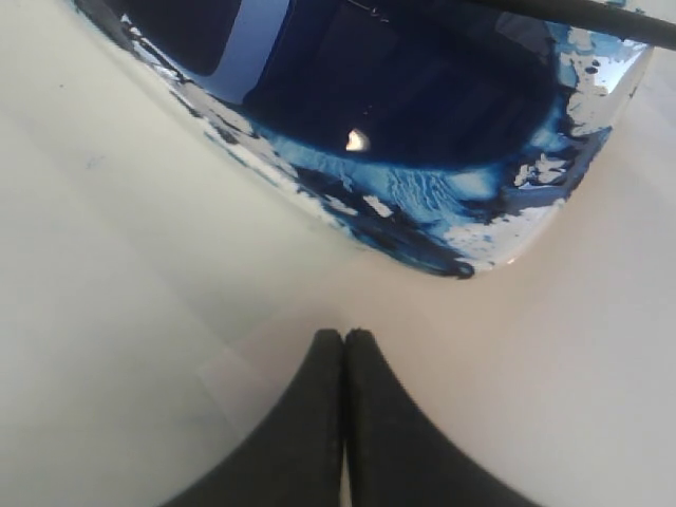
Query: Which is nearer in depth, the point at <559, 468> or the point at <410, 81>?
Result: The point at <559, 468>.
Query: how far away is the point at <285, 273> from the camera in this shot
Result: 136 millimeters.
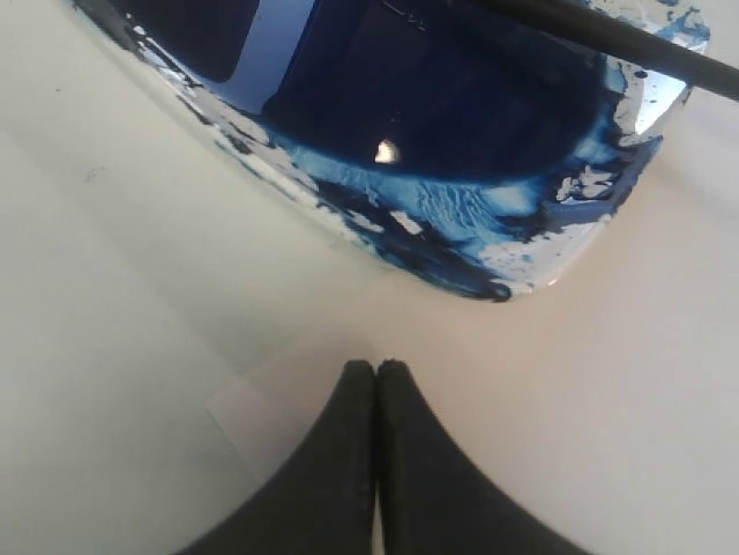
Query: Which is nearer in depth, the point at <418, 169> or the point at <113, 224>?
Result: The point at <113, 224>.
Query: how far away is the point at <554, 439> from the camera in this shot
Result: 144 millimeters.
